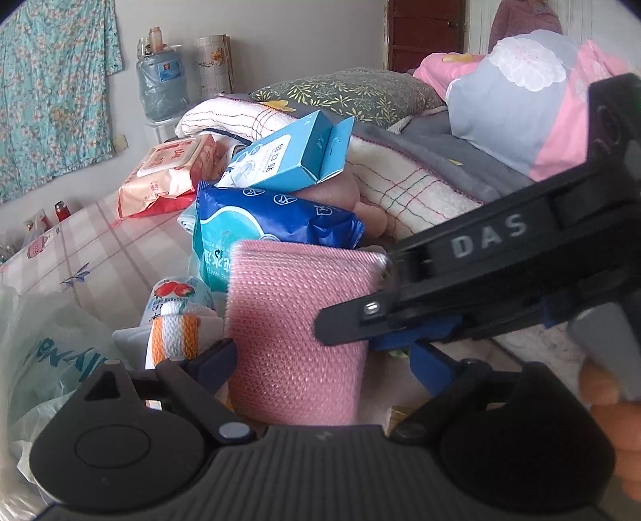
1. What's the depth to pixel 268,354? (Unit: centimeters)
roughly 14.4 centimeters
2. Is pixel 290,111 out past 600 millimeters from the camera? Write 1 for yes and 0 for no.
0
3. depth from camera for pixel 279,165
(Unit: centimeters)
roughly 20.2 centimeters
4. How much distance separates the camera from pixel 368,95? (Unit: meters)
roughly 0.427 meters
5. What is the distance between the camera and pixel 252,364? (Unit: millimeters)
roughly 144 millimeters
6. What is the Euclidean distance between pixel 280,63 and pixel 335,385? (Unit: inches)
roughly 85.4 inches
